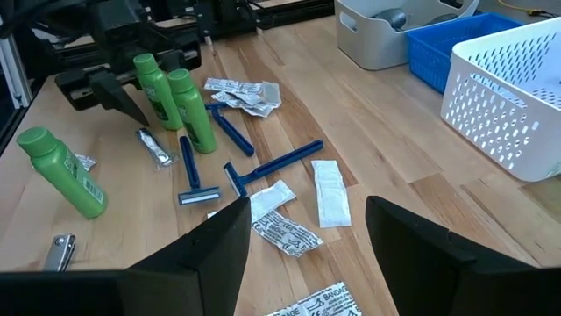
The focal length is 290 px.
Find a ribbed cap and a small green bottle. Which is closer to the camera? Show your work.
Ribbed cap: at (38, 141), depth ~ 22.6 cm
Small green bottle: at (189, 104), depth ~ 29.3 cm
Compare the depths: 22.6 < 29.3
Closer: ribbed cap
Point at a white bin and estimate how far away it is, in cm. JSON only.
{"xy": [371, 42], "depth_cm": 41.9}
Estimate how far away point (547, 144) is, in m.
0.24
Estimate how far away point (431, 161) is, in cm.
30.5
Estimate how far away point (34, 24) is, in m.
0.34
